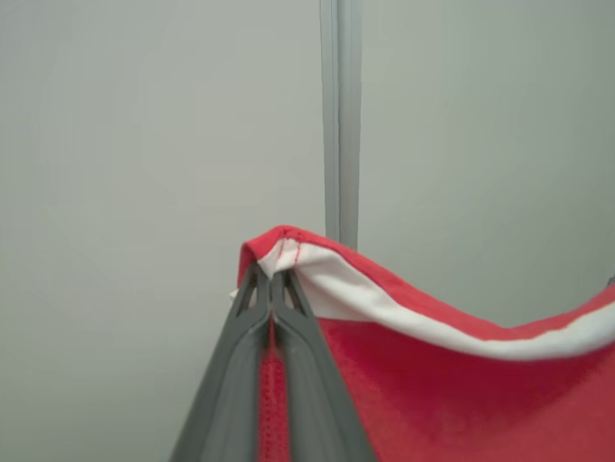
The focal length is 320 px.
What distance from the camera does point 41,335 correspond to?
380 millimetres

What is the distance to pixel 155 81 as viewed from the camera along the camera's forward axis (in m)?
0.353

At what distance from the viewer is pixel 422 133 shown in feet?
1.795

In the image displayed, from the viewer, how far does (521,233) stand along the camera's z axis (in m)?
0.737

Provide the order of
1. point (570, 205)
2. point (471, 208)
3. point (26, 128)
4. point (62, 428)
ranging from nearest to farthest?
point (26, 128) < point (62, 428) < point (471, 208) < point (570, 205)

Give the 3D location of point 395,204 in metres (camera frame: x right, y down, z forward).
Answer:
(0.149, -0.046, 0.571)

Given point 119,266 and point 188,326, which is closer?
point 119,266

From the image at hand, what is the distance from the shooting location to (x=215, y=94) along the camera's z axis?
1.266 feet

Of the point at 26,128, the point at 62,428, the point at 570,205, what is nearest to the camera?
the point at 26,128

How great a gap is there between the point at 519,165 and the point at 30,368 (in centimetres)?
89.2

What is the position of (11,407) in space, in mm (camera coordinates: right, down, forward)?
(-398, 240, 386)

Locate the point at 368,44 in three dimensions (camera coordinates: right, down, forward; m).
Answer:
(0.085, -0.263, 0.452)

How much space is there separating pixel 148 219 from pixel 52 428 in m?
0.339

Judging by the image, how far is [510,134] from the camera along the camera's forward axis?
0.633 metres

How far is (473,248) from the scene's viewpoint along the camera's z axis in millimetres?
686

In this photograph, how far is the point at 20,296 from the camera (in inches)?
14.03

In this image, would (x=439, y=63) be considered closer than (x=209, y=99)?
No

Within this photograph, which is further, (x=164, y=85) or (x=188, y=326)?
(x=188, y=326)

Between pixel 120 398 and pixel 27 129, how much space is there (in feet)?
1.269

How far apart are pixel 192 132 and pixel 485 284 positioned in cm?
67.9

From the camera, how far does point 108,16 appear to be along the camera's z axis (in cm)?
31.2

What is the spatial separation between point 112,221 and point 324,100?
32.6cm

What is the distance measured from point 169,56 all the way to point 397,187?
39.6cm
